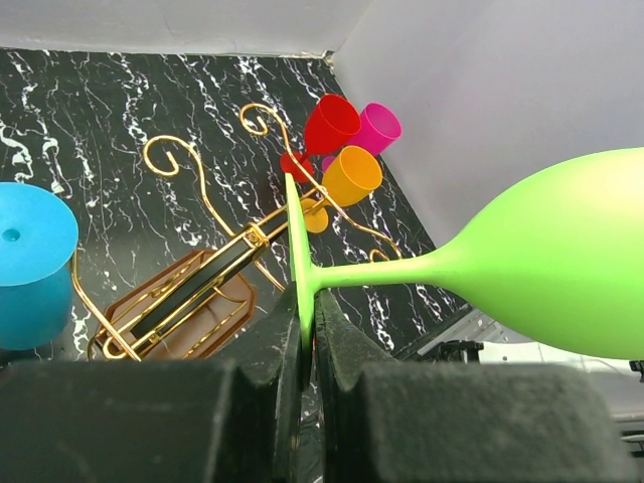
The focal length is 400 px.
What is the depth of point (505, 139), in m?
0.765
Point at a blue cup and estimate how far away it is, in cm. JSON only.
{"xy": [38, 226], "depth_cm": 26.4}
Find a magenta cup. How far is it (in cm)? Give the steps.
Pixel: (380, 128)
Opposite edges: (361, 123), (395, 139)
Apparent size = sqrt((395 - 361)^2 + (139 - 123)^2) = 38 px
True size ≈ 7.0 cm
Distance from the camera = focal length * true size / apparent size = 400 * 7.0 / 38 = 73.7 cm
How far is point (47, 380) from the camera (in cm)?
3.2
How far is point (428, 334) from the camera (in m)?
0.778
